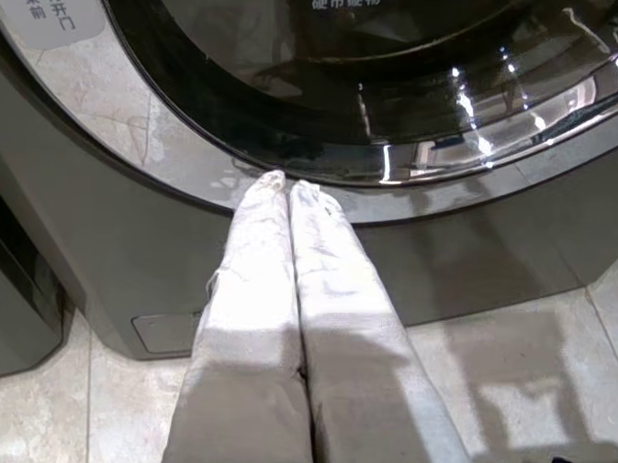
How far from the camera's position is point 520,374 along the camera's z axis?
774 mm

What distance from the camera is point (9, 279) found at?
1.926ft

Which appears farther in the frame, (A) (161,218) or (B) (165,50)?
(A) (161,218)

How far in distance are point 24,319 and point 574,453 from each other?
0.65 m

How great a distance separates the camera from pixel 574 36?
0.42 m

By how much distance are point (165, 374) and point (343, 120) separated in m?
0.46

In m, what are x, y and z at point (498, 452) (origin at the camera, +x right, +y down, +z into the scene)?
(0.216, 0.256, 0.722)

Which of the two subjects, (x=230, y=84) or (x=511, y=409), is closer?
(x=230, y=84)

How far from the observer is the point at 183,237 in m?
0.50

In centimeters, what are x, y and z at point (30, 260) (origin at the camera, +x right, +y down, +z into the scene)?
(-31.4, 3.3, 64.5)

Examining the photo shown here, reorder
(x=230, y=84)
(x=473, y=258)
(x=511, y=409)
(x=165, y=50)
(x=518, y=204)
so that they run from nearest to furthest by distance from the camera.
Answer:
(x=165, y=50) → (x=230, y=84) → (x=518, y=204) → (x=473, y=258) → (x=511, y=409)

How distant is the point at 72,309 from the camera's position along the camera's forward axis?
0.78m

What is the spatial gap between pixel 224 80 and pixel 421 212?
21.9cm

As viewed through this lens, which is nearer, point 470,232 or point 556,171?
point 556,171

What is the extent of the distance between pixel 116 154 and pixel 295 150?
0.12 m

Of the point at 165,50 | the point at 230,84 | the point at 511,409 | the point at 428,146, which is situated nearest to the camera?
the point at 165,50

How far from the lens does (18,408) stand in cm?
71.8

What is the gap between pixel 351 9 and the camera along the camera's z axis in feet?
1.16

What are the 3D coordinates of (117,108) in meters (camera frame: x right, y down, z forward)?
(-0.115, -0.074, 0.350)

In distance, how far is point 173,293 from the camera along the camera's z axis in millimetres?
589

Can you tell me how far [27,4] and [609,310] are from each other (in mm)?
782

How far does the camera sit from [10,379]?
2.400 ft

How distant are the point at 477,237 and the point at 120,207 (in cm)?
34.5
